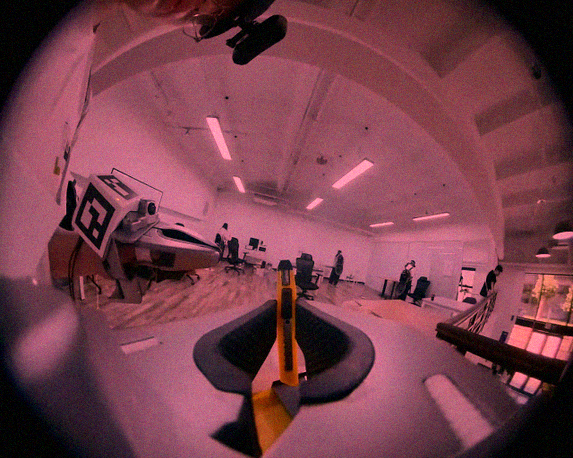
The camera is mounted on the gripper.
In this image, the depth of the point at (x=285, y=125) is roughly 2.31 m.
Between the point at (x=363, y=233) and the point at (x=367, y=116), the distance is 5.30 m.
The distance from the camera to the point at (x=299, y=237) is 5.78 m.
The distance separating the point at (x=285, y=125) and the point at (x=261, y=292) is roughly 3.78 m.
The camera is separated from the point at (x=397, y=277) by 4.25 m.
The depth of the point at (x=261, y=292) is 3.15 m.
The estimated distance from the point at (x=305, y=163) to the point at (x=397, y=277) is 5.33 m.
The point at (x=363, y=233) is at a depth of 6.05 m.
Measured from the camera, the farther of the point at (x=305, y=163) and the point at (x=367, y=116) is the point at (x=305, y=163).
